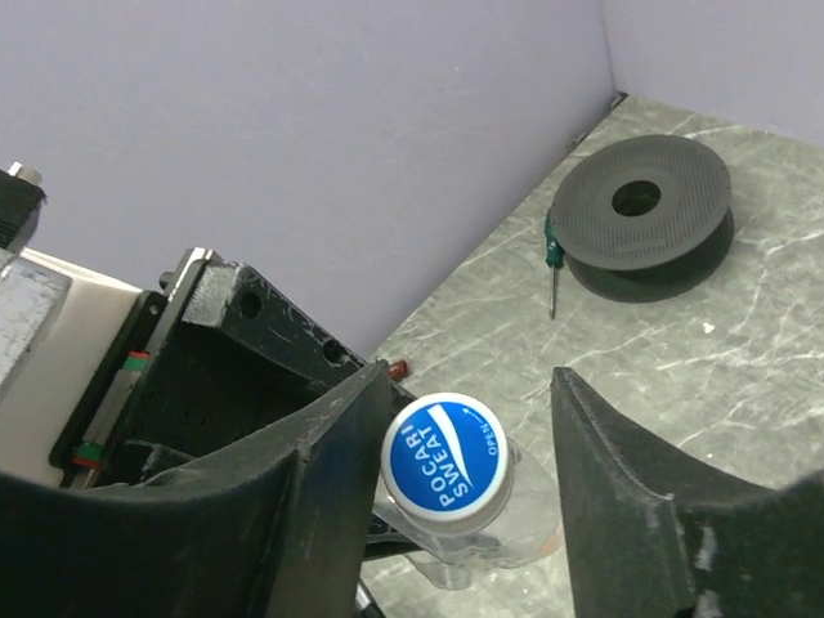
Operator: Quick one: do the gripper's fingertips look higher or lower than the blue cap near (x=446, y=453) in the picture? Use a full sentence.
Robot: The gripper's fingertips are higher in the picture.
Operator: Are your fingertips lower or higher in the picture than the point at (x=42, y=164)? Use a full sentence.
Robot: The fingertips are lower in the picture.
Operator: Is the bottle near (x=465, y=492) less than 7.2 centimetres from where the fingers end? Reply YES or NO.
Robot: YES
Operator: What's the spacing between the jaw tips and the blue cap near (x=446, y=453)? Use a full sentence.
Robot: Measured at the fingertips, my distance to the blue cap near (x=446, y=453) is 0.027 metres.
